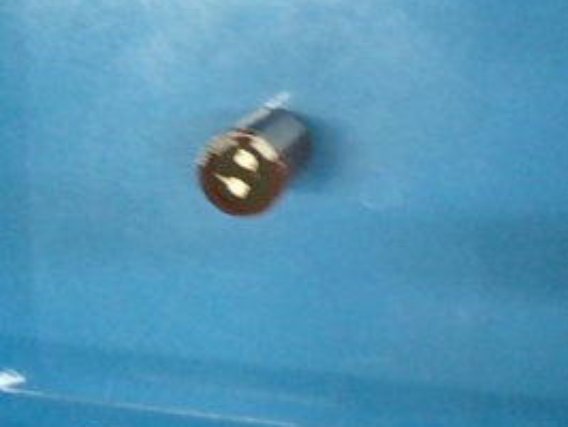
[request] What's the depth of the capacitor in this frame? (in millimetres)
[reply] It's 274 millimeters away.
[request] Judge whether the spot at (41,18) lies more than 800 millimeters away from the camera. True or false?
[reply] false
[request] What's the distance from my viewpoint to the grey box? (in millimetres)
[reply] I'd need a view that shows the grey box, and this one doesn't.
[request] What is the depth value of the spot at (547,39)? (in millimetres)
[reply] It's roughly 290 millimeters from the lens.
